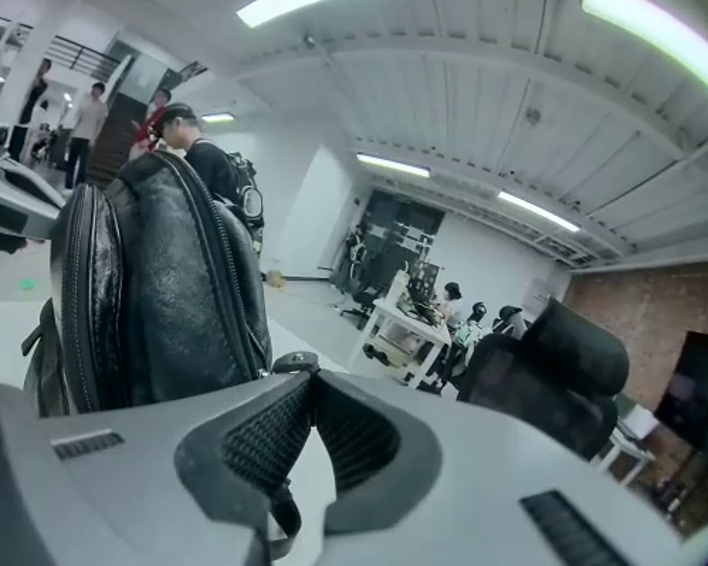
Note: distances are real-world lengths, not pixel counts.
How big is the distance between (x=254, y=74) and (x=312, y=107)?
105.3 cm

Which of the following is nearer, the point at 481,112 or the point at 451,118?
the point at 481,112

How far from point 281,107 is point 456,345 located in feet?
13.793

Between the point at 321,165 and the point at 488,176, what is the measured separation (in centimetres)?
254.6

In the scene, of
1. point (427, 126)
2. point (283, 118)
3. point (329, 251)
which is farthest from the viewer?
point (329, 251)

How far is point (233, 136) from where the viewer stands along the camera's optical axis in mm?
3500

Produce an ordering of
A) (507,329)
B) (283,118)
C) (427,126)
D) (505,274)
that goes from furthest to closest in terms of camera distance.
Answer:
(505,274)
(283,118)
(427,126)
(507,329)

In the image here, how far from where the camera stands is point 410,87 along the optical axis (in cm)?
175.5

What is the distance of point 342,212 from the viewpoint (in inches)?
170.66

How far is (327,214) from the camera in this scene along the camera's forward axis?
3.889 m

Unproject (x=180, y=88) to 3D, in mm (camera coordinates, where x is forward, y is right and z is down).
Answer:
(2577, -3516, -4172)

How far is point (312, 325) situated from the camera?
102.09 inches

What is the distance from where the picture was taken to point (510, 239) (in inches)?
143.57

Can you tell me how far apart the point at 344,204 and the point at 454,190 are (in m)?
2.132

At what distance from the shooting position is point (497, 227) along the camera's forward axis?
374.5cm

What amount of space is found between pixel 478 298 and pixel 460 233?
4.228ft

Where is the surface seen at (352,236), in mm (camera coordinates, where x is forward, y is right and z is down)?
(4732, -18, -1043)

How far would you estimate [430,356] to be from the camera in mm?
1488

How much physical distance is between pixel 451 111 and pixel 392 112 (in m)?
0.789

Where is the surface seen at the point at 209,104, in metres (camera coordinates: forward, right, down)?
(3.054, -2.977, -3.878)

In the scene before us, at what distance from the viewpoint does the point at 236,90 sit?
2462 millimetres

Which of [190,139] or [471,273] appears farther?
[471,273]

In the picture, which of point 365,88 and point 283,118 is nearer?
point 365,88
